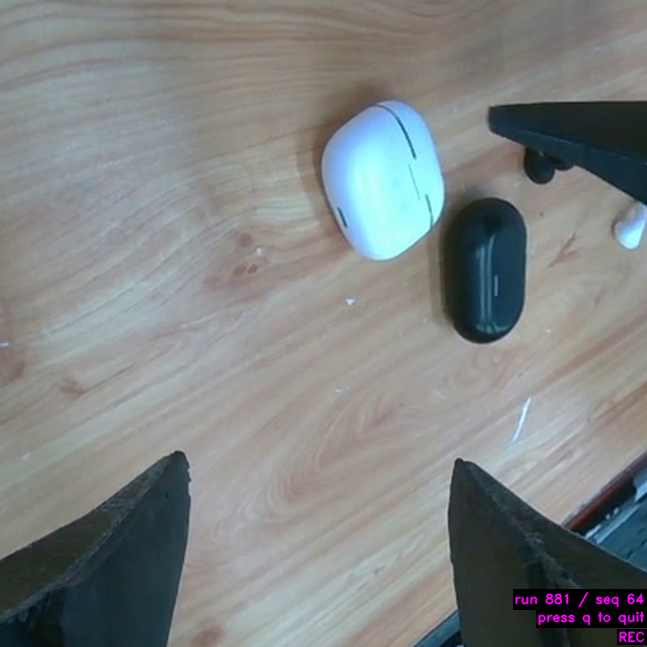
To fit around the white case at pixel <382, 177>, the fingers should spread 4 centimeters.
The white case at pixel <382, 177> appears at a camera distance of 24 centimeters.
